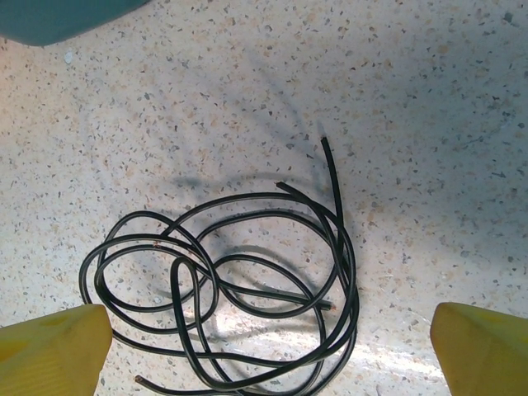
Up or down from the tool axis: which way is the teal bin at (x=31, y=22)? up
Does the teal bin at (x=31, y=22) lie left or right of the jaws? left
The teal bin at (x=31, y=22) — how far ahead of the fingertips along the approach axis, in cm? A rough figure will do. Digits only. 14
